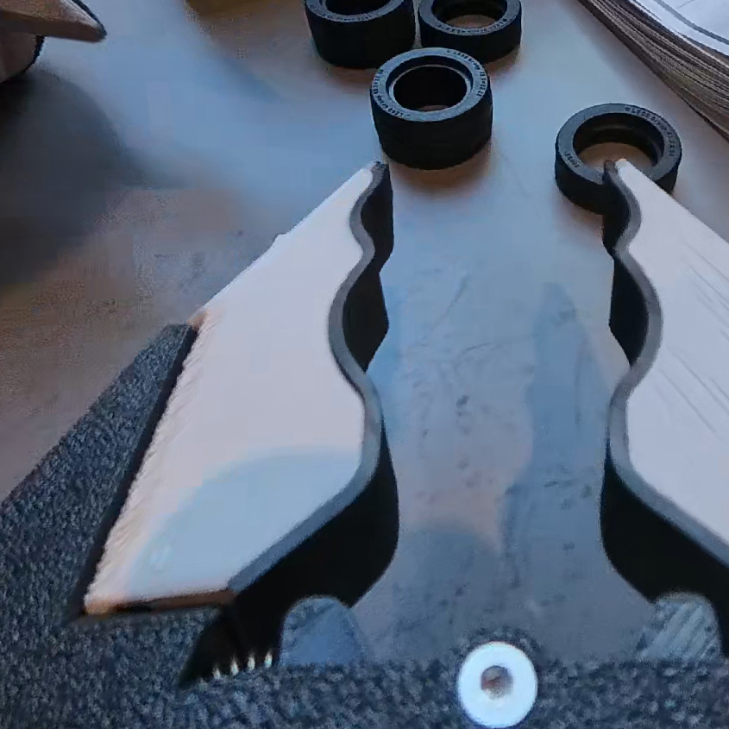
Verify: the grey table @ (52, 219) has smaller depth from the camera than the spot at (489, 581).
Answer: no
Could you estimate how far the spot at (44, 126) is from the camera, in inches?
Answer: Around 11.3 in.
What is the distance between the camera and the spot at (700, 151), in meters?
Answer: Somewhere near 0.223 m.
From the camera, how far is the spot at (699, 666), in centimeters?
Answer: I'd say 5.5 cm.
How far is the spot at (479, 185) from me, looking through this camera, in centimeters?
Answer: Its depth is about 23.4 cm.
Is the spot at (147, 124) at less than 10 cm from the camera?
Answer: no
